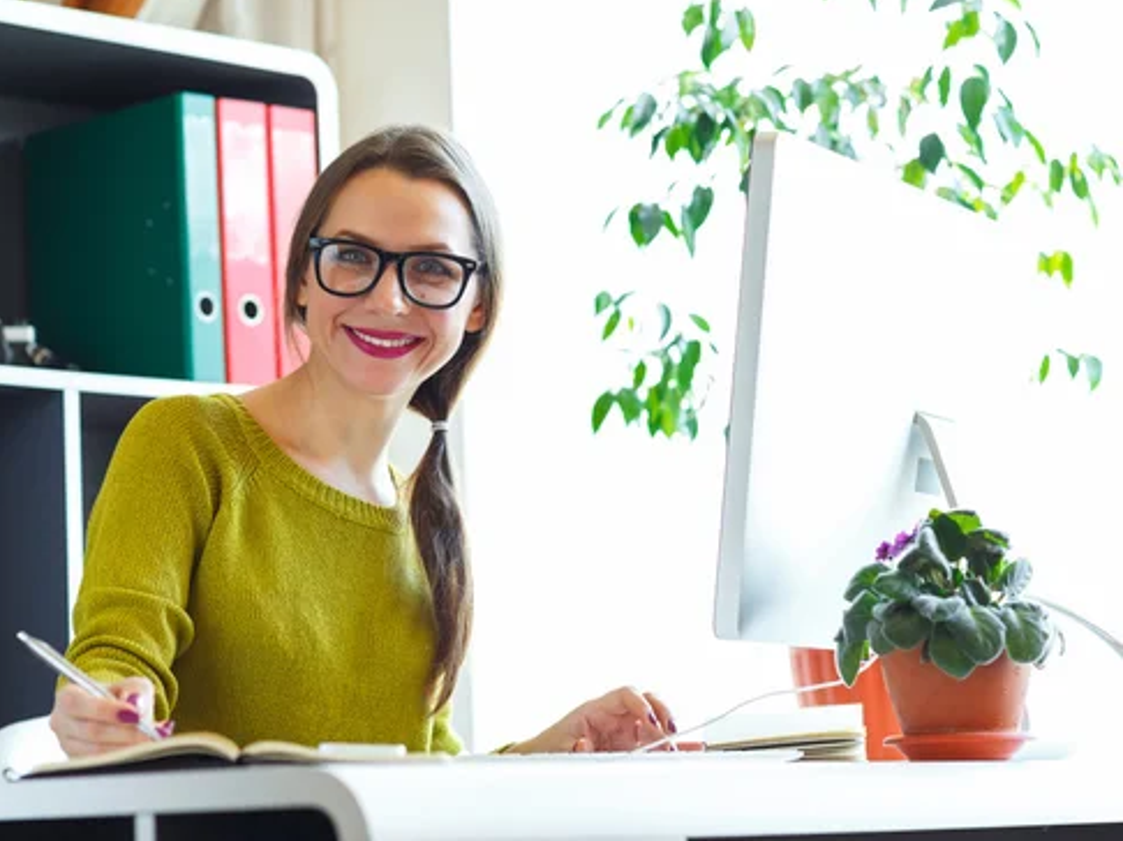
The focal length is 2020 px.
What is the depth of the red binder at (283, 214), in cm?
295.5
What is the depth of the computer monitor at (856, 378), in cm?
147.9
